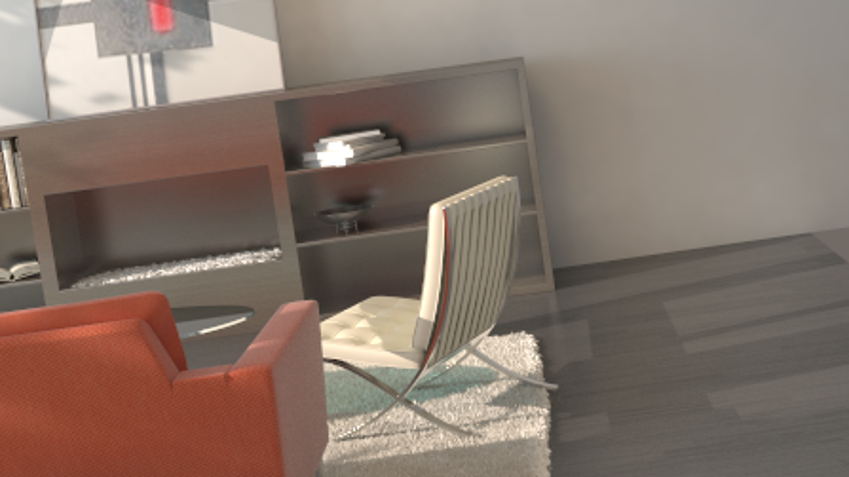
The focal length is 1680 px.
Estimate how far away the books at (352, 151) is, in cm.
852.6
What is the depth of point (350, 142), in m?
8.513
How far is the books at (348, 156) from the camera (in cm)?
852.9
